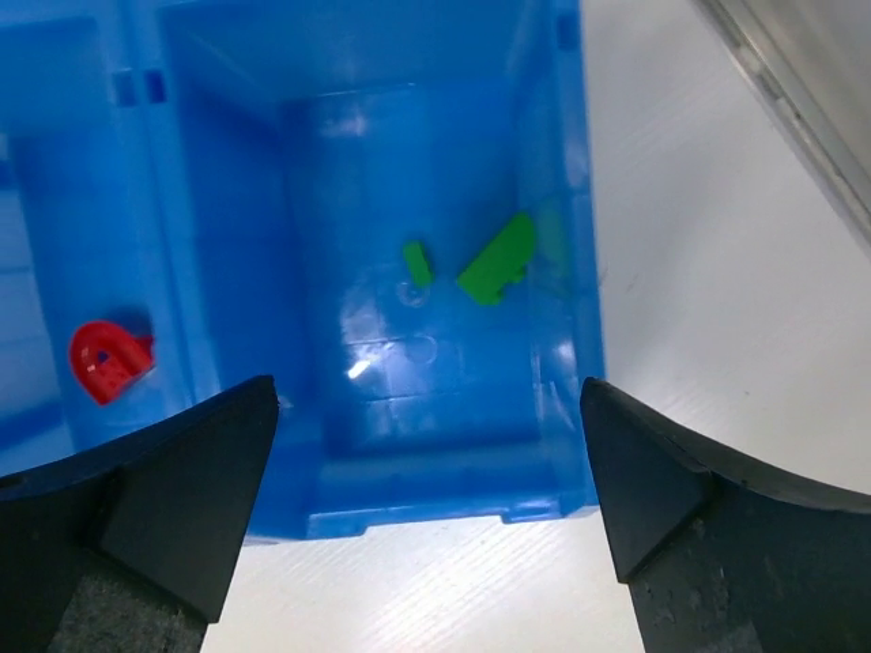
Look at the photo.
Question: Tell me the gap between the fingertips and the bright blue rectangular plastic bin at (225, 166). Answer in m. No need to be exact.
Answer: Around 0.14 m.

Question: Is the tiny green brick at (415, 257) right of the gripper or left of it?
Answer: Left.

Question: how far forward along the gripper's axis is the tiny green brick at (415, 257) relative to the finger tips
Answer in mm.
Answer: Around 133 mm.

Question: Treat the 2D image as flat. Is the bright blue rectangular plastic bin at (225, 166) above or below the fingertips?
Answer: Above.

